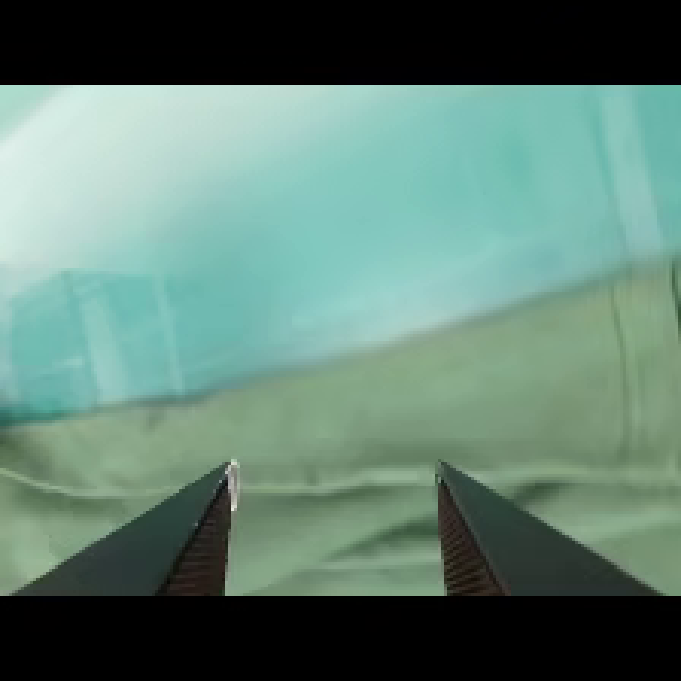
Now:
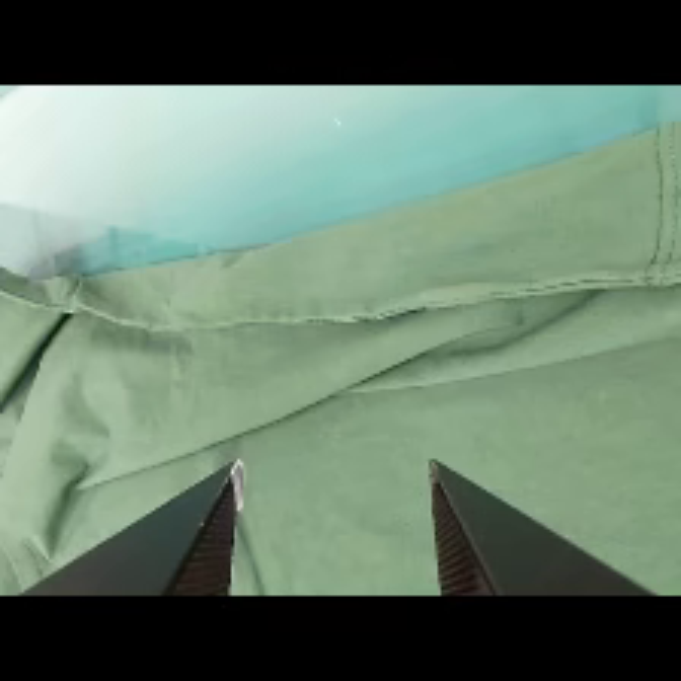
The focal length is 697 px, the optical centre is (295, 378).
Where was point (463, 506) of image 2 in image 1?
on the gripper
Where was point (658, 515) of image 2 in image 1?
out of view
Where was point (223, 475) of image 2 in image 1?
on the gripper
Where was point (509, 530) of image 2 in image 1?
on the gripper
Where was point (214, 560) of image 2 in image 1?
on the gripper
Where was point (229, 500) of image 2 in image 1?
on the gripper
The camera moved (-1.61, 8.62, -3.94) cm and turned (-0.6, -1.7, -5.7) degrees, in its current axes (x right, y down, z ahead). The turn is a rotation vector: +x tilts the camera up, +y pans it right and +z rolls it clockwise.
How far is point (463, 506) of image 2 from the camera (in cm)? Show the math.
Same point in image 1: it moves with the camera, so can't triangulate
Depth by eye ≈ 14.1 cm
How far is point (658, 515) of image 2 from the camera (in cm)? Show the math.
Same point in image 1: out of view, so can't triangulate
Depth by eye ≈ 34.1 cm
